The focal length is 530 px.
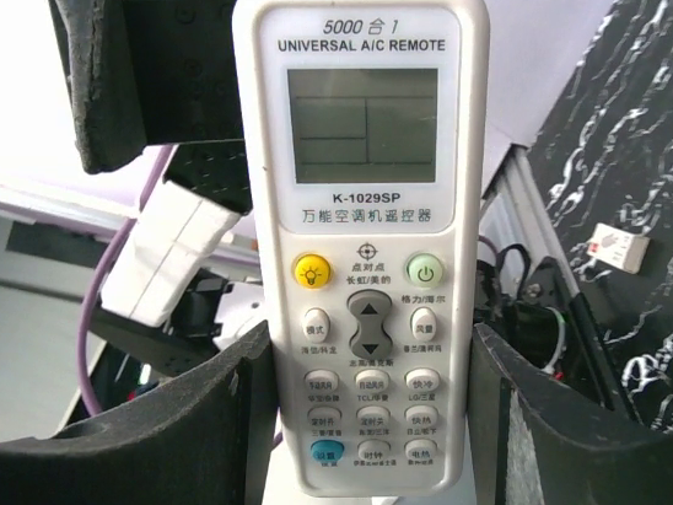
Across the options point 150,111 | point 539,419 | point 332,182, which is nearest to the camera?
point 539,419

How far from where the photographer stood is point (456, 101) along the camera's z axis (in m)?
0.102

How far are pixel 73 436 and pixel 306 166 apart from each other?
63 millimetres

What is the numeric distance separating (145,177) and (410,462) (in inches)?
27.66

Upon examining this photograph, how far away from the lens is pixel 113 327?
1.487 feet

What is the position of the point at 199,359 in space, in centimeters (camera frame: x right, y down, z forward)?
(-12.0, 9.5, 48.8)

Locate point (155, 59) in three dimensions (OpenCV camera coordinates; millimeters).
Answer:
(-63, -68, 199)

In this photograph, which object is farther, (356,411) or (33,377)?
(33,377)

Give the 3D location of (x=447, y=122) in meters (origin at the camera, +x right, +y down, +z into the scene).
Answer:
(0.022, -0.026, 0.104)

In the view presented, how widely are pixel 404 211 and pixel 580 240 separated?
0.457 m

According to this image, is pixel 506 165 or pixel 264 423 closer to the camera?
pixel 264 423

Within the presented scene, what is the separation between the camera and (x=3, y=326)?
2888 mm

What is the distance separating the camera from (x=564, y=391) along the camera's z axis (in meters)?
0.084

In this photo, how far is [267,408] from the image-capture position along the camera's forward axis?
127mm

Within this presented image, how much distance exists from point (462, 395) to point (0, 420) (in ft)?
9.881

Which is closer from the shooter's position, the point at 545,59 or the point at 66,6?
the point at 66,6

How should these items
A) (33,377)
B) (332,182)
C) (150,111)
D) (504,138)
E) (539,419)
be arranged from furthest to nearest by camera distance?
(33,377)
(504,138)
(150,111)
(332,182)
(539,419)

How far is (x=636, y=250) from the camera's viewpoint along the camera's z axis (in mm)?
410

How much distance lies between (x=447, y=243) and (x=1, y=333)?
3250 mm

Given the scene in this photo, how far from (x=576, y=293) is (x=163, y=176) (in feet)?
1.249

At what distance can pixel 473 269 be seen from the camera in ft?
0.385

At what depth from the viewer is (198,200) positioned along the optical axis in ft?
1.175

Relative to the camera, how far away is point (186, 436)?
0.268ft
